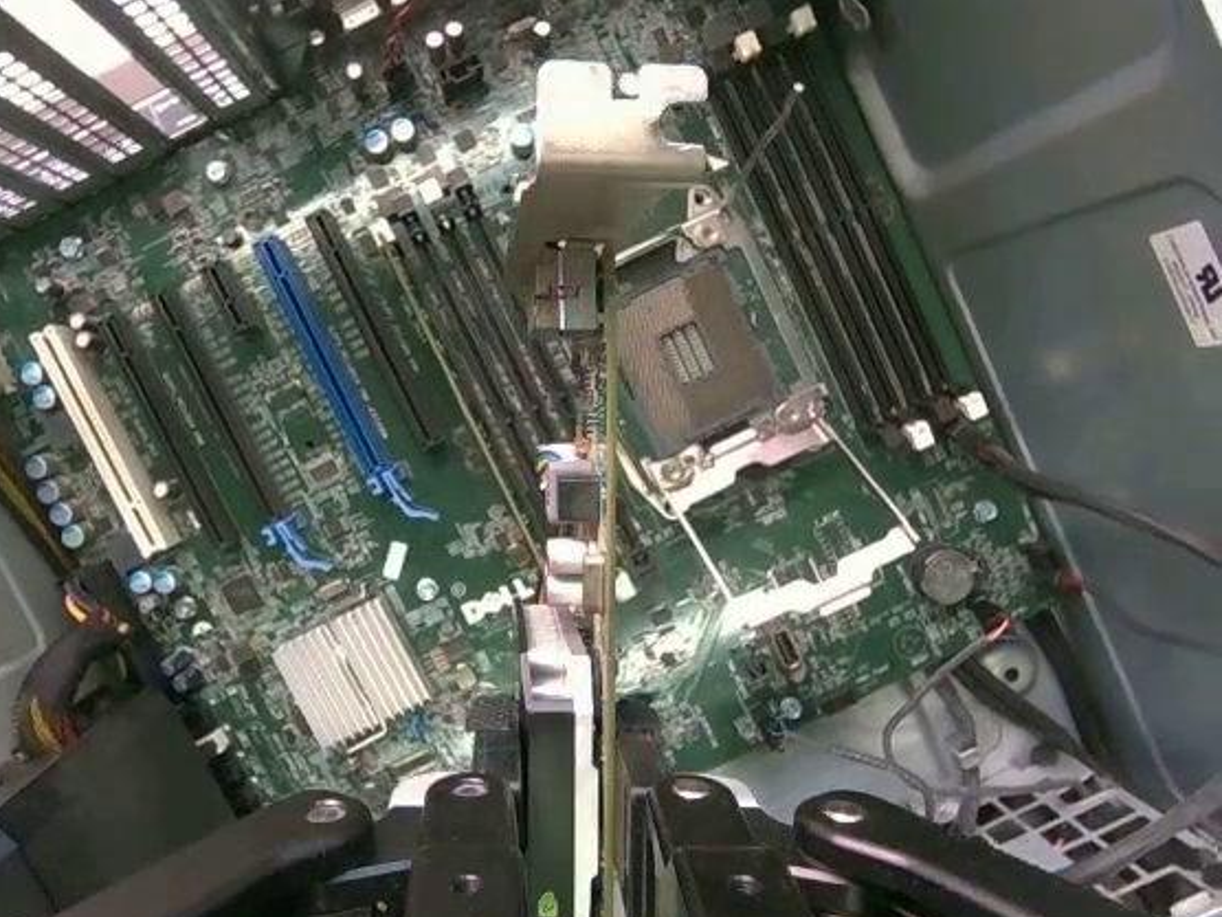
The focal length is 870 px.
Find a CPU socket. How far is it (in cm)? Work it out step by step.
Position in the image: (695, 355)
Edges: (653, 251), (719, 433)
Size in the image = √((719 − 653)² + (433 − 251)²) = 194 px
Actual size ≈ 6.8 cm
Depth = focal length × actual size ÷ size in the image = 870 × 6.8 ÷ 194 = 30.5 cm
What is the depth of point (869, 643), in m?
0.317
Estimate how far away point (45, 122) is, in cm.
24.5
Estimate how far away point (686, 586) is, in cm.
31.4
